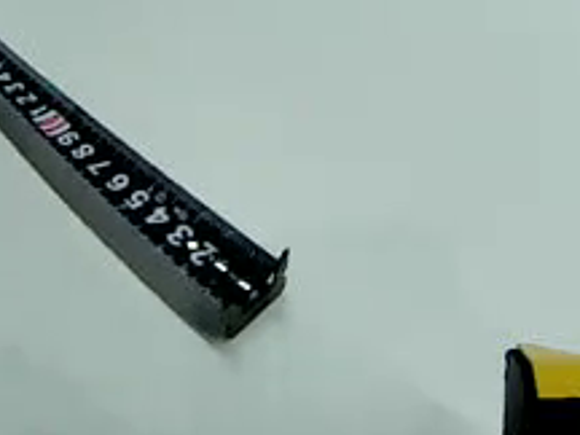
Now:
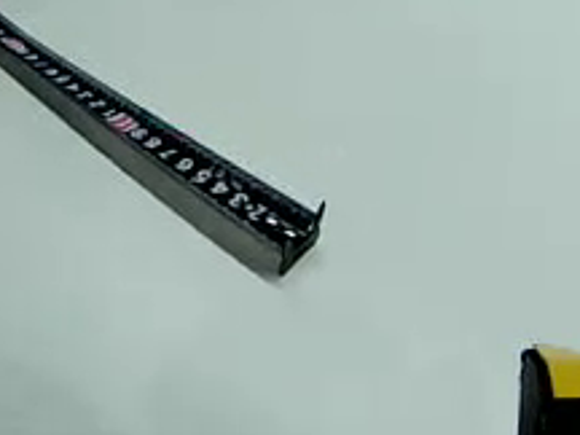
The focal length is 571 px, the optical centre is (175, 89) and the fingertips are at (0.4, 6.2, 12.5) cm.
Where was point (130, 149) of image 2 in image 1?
[57, 157]
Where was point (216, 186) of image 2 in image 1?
[153, 214]
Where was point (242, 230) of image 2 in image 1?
[181, 277]
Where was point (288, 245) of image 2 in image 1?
[241, 302]
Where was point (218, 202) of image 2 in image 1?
[153, 238]
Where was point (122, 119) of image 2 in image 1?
[51, 119]
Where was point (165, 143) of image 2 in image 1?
[98, 152]
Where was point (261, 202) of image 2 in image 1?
[209, 240]
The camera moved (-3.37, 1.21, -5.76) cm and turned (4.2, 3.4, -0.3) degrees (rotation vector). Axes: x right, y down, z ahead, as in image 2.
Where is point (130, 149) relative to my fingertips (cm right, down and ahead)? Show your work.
Match in image 1: (57, 157)
Lens distortion: small
Corrected for the turn = (57, 157) rotated by (-4.2, -3.4, 0.3) degrees = (19, 200)
Parallax in x = 19 - 130 = -111 px
Pixels from centre = 19 - 175 = -156 px
Depth = (focal length * move right - pixels from centre * move ahead) / parallax = (571 * (-3.37) - (-156) * (-5.76)) / (-111) = (-1924.27 - 898.56) / (-111) = -2822.83 / (-111) = 25.4 cm
Right of the camera = (x - centre x) * depth / focal length = (130 - 175) * 25.4 / 571 = -2.0 cm
Down from the camera = (y - centre y) * depth / focal length = (149 - 89) * 25.4 / 571 = 2.7 cm
From the fingertips = (right, down, depth) - fingertips = (-2.0, 2.7, 25.4) - (0.4, 6.2, 12.5) = (-2.4, -3.5, 12.9) cm
Is that point where the fingertips would close? no
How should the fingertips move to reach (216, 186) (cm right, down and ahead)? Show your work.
Match in image 1: (153, 214)
Lens distortion: small
Corrected for the turn = (153, 214) rotated by (-4.2, -3.4, 0.3) degrees = (117, 259)
Parallax in x = 117 - 216 = -99 px
Pixels from centre = 117 - 175 = -58 px
Depth = (focal length * move right - pixels from centre * move ahead) / parallax = (571 * (-3.37) - (-58) * (-5.76)) / (-99) = (-1924.27 - 334.08) / (-99) = -2258.35 / (-99) = 22.8 cm
Right of the camera = (x - centre x) * depth / focal length = (216 - 175) * 22.8 / 571 = 1.6 cm
Down from the camera = (y - centre y) * depth / focal length = (186 - 89) * 22.8 / 571 = 3.9 cm
From the fingertips = (right, down, depth) - fingertips = (1.6, 3.9, 22.8) - (0.4, 6.2, 12.5) = (1.2, -2.3, 10.3) cm
Is that point where the fingertips would close? no
